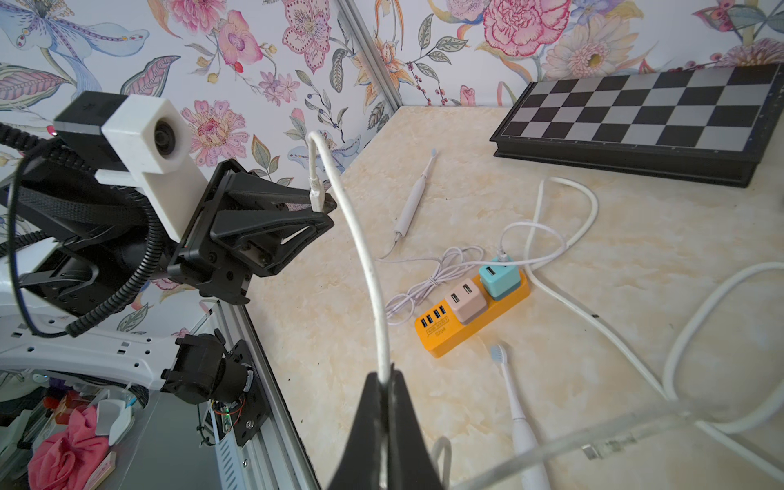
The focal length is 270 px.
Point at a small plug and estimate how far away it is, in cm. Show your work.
Position in the image: (499, 278)
Edges: (499, 264), (501, 299)
Span in pixels = sqrt((501 - 499)**2 + (299 - 264)**2) = 35 px
Real span ~ 4.4 cm
Distance = focal length * real span / span in pixels = 270 * 4.4 / 35 = 33.9 cm
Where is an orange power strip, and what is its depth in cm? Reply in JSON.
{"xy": [442, 335], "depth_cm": 36.1}
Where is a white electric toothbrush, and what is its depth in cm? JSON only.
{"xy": [524, 439], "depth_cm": 27.2}
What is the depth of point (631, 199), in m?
0.37
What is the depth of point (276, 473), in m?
0.41
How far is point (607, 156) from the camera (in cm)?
39.5
